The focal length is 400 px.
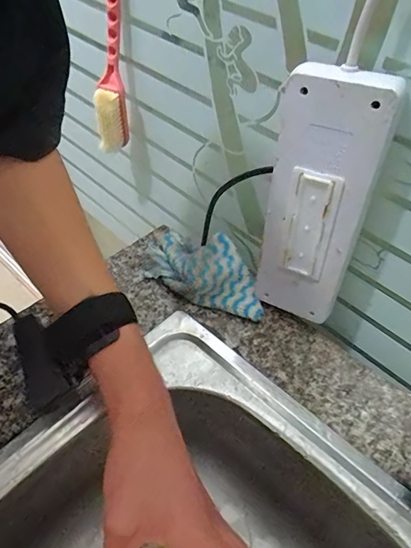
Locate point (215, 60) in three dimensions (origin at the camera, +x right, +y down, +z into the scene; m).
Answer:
(0.009, -0.196, 0.370)

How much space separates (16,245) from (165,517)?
0.210m

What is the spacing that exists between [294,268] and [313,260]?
21 mm

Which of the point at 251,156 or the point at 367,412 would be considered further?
the point at 251,156

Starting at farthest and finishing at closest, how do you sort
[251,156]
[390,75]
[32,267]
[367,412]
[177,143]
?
1. [177,143]
2. [251,156]
3. [367,412]
4. [32,267]
5. [390,75]

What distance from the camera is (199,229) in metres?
0.526

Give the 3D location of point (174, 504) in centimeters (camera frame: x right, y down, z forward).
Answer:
(-2.0, 14.6, 25.6)

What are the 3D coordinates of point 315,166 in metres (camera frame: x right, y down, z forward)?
(0.081, -0.079, 0.298)

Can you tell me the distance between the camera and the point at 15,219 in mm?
289

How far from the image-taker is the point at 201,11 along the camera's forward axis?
35.3 cm

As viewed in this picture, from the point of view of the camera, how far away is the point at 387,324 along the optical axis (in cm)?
39.0

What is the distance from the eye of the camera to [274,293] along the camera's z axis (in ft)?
1.307

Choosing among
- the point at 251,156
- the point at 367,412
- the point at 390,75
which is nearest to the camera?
the point at 390,75

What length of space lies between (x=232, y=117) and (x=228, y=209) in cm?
10.8

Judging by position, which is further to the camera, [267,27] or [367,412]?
[367,412]

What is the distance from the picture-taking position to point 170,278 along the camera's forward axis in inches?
16.77

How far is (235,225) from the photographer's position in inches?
18.59

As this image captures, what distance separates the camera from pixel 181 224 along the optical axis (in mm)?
550

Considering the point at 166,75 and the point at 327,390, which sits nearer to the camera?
the point at 327,390

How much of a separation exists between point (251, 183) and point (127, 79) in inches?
8.04

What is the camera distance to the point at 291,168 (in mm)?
308

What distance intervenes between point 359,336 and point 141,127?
35.6 cm

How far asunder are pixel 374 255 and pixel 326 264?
0.181 feet
